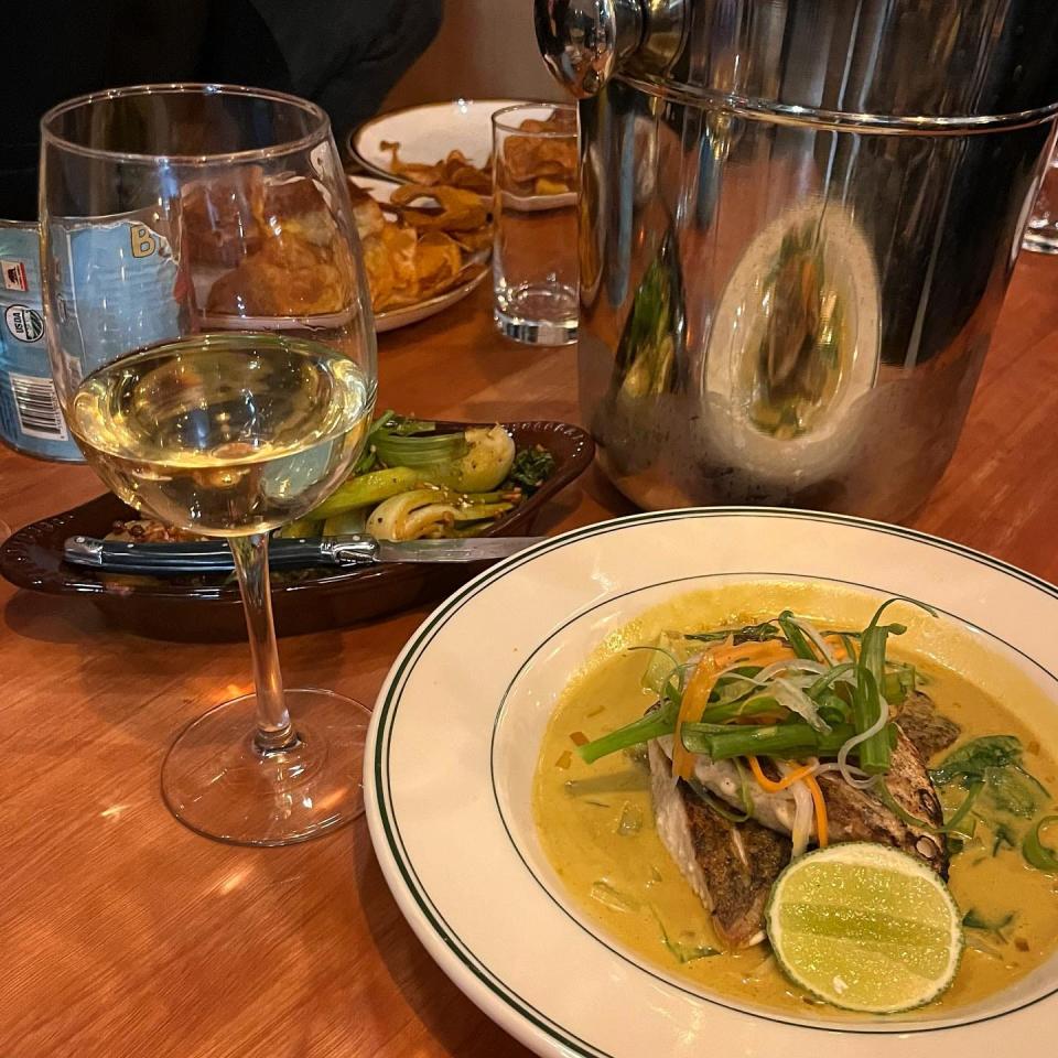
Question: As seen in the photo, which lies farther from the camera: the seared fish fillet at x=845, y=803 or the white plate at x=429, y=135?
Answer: white plate

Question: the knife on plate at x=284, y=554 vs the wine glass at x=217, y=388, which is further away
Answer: knife on plate

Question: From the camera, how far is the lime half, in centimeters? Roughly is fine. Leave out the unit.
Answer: 44

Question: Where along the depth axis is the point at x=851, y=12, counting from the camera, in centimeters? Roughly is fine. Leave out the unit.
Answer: 49

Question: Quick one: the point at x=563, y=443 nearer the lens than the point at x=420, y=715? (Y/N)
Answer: N

